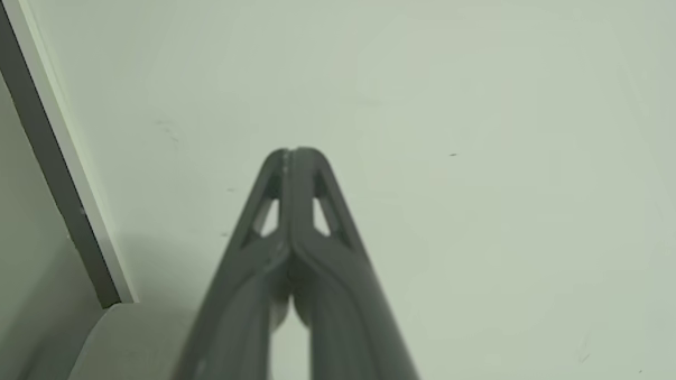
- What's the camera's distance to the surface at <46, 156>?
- Maybe 72.1 centimetres.
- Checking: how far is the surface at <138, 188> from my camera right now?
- Approximately 75.7 centimetres.
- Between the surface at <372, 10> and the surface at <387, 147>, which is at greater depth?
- I think the surface at <387, 147>.
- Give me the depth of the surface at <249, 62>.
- Depth: 65.0 centimetres.
